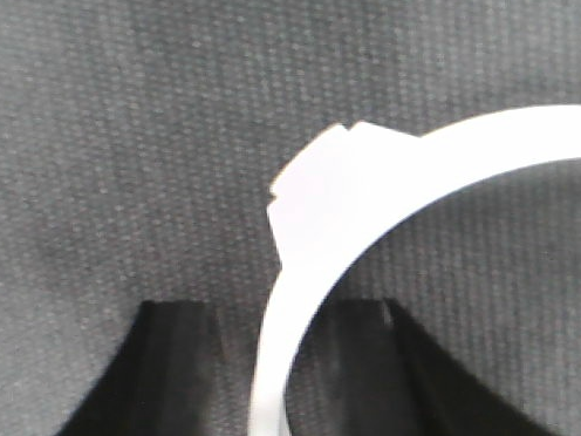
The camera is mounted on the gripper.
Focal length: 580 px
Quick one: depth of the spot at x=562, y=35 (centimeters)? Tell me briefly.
The distance between the lens and the spot at x=562, y=35 is 10.7 cm.
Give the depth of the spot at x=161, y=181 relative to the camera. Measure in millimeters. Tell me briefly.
Looking through the camera, the spot at x=161, y=181 is about 121 mm away.
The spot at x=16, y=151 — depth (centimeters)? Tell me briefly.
The z-distance from the camera to the spot at x=16, y=151 is 12.1 cm.
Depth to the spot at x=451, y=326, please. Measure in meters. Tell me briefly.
The spot at x=451, y=326 is at a depth of 0.125 m.
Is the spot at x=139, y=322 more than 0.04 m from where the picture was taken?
Yep.
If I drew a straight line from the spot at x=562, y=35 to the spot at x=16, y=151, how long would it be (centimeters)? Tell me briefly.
Straight-line distance, the spot at x=562, y=35 to the spot at x=16, y=151: 11.0 cm.
